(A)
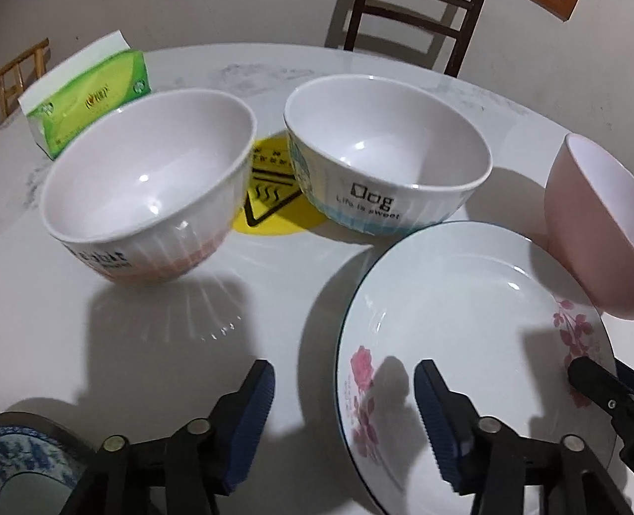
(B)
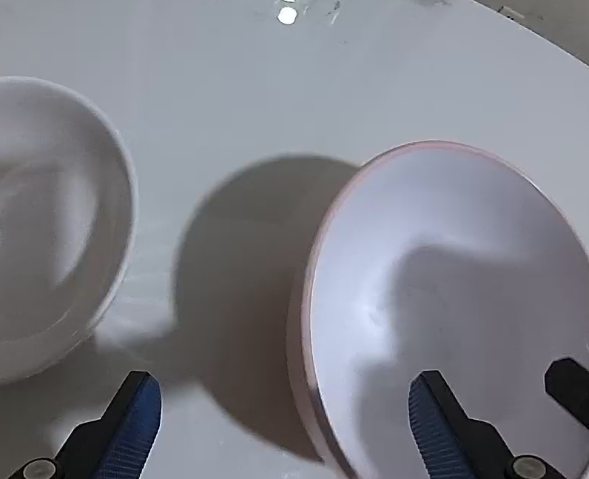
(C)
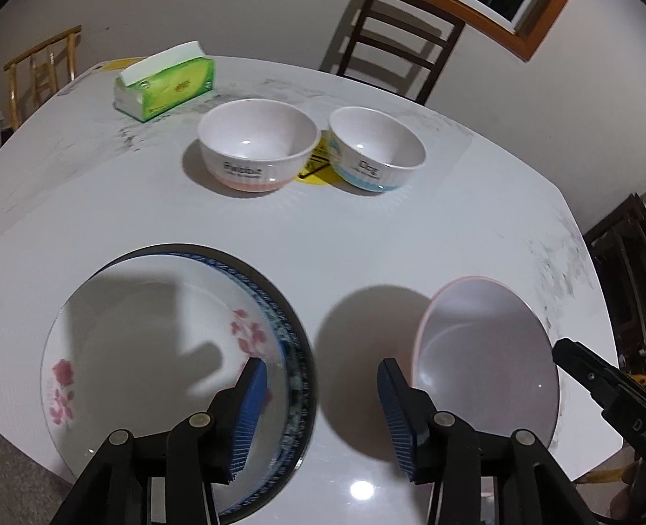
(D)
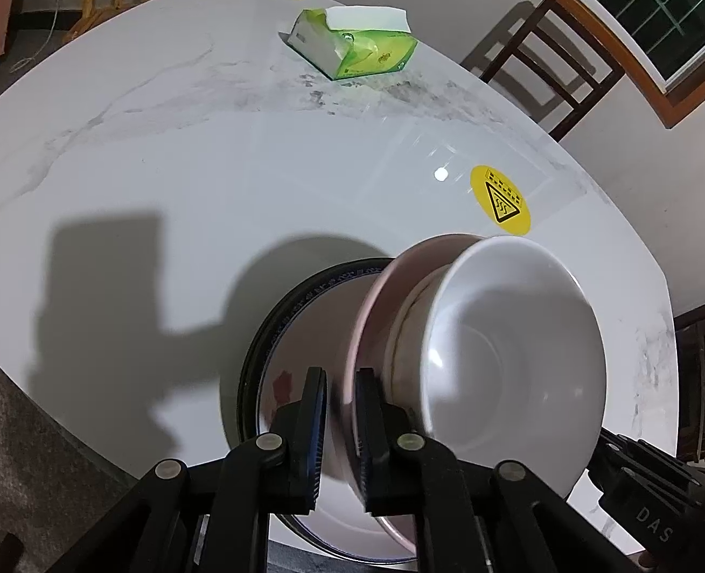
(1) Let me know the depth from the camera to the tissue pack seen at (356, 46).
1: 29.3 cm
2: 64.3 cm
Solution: 1
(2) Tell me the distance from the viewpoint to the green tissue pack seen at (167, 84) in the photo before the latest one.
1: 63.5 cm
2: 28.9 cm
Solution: 2
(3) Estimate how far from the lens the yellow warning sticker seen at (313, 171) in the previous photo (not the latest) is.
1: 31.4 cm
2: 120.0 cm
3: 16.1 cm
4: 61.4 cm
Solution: 1
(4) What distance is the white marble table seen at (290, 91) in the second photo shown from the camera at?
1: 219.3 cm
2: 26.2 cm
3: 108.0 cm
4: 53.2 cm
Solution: 2
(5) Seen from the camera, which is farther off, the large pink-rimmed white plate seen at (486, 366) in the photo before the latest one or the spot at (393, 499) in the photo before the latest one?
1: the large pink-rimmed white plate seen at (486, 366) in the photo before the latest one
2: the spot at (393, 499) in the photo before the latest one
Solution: 1
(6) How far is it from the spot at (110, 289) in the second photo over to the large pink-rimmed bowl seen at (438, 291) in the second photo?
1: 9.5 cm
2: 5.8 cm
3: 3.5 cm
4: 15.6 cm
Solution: 4
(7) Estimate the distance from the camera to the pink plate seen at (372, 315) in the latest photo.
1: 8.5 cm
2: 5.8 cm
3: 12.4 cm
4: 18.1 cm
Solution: 3
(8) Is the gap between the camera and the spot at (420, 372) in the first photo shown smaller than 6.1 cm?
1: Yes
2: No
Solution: 2
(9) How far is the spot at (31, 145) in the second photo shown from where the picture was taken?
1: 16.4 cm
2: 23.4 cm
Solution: 1
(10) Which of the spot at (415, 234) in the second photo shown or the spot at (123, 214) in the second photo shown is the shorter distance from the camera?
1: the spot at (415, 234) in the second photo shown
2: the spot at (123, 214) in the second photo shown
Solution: 2
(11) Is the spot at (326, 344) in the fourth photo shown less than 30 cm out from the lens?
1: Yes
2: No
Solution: 1
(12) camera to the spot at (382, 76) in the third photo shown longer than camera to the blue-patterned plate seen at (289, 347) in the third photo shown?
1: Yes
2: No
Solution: 1
